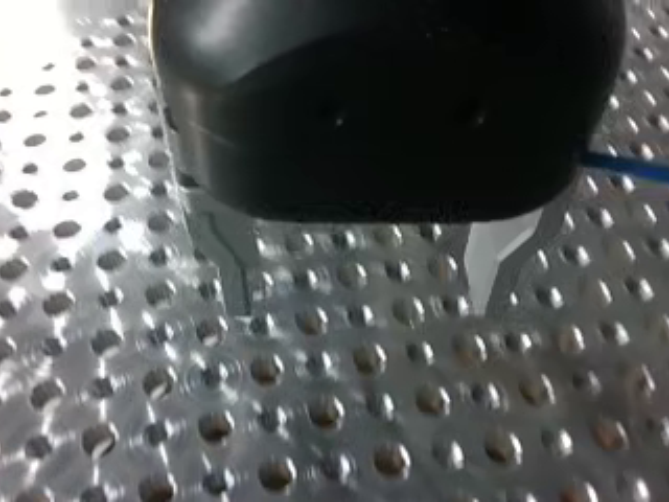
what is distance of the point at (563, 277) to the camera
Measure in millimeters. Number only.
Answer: 196
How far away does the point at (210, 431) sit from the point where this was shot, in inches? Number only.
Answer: 6.3
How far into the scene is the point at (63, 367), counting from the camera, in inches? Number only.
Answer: 6.6
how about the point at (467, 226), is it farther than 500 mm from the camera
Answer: Nope
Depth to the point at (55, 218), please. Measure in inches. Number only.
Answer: 7.9
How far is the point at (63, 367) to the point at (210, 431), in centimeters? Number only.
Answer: 4.5
